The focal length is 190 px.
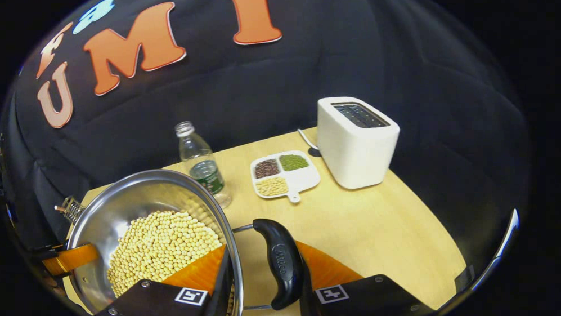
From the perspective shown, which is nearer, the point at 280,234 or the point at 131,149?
the point at 280,234

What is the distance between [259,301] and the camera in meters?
0.183

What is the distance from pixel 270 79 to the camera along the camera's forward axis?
56.3 cm

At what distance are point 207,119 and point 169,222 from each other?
1.568ft

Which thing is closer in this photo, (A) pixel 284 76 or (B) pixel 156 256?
(B) pixel 156 256

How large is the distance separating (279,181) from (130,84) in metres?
0.557

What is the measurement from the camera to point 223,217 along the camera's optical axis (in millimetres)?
113

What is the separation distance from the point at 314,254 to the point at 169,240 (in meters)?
0.150

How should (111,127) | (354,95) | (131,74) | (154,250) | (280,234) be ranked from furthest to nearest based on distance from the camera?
1. (354,95)
2. (111,127)
3. (131,74)
4. (154,250)
5. (280,234)

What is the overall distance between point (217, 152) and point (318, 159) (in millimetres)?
318

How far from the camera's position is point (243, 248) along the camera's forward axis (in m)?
0.273

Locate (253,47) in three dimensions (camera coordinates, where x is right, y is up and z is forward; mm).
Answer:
(-72, 402, 471)

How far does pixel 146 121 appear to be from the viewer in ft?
1.519

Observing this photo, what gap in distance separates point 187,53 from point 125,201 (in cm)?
49.1

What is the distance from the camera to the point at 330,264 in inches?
3.56

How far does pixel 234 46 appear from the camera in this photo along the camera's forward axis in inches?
17.56

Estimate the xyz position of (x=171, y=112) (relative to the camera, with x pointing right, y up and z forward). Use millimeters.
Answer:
(-347, 172, 492)

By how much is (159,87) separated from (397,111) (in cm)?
88.2

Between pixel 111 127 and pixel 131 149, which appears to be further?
pixel 131 149

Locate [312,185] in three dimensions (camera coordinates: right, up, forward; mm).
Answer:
(70, -65, 379)

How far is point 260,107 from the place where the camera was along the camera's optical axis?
2.014 feet

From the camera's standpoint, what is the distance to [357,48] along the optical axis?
22.14 inches

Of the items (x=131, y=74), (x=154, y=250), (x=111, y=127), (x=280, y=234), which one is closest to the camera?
(x=280, y=234)
